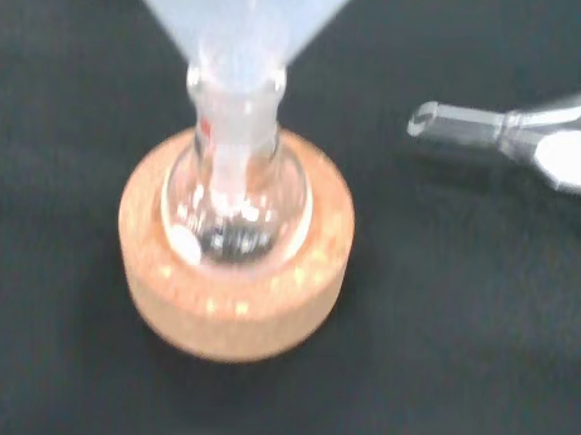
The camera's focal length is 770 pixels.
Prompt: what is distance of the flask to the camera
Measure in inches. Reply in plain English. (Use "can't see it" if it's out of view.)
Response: The flask appears at a camera distance of 9.1 in.

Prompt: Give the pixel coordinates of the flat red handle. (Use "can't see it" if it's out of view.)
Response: can't see it

